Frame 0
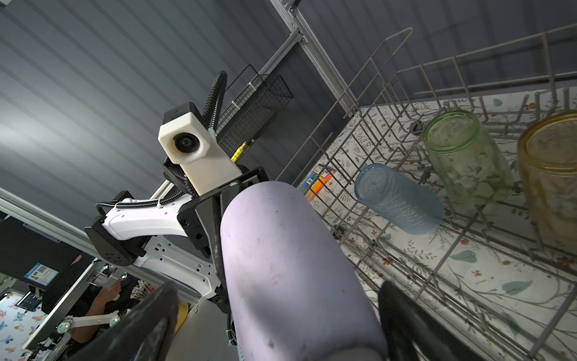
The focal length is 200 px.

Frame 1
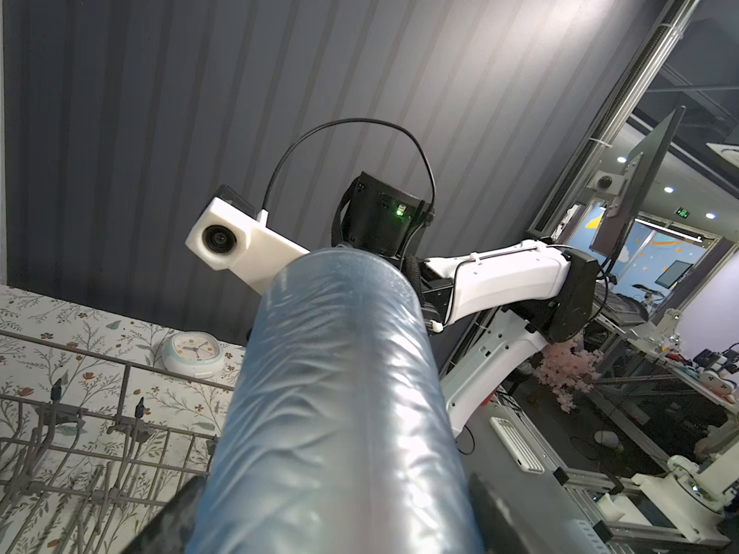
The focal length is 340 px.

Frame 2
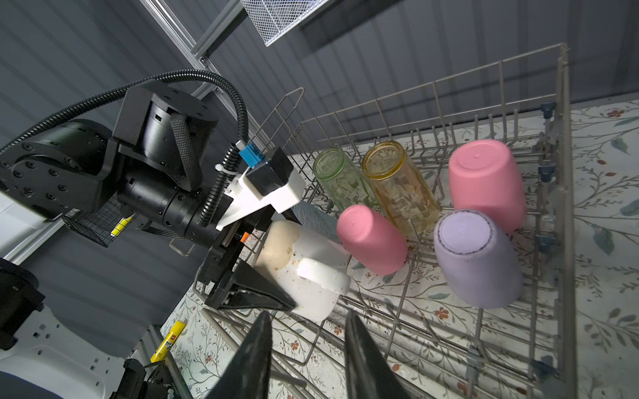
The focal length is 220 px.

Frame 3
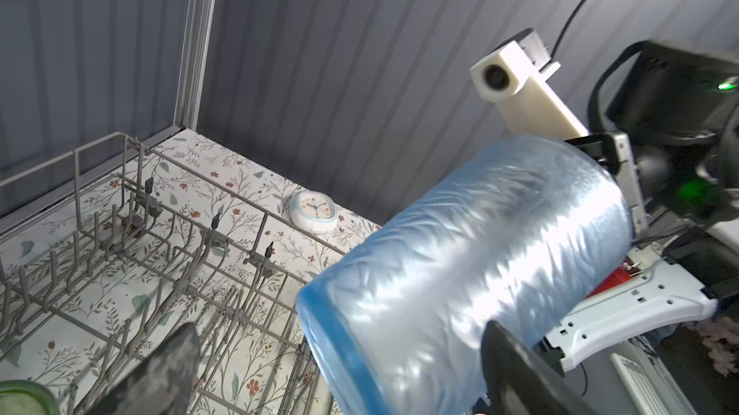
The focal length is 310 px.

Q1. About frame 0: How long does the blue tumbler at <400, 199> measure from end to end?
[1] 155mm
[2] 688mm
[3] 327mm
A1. [1]

